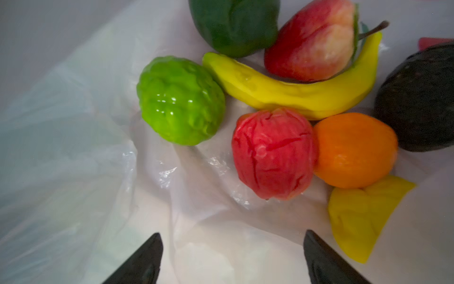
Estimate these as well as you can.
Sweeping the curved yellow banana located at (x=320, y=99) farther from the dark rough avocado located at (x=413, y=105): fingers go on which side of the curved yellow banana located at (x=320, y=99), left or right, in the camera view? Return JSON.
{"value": "right"}
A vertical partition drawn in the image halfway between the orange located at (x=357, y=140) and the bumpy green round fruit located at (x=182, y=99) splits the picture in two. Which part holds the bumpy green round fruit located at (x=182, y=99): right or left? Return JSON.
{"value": "left"}
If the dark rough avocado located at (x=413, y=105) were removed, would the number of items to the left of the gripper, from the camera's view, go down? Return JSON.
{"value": "no"}
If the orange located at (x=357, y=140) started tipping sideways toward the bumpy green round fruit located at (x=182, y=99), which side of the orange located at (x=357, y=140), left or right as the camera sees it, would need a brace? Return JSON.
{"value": "left"}
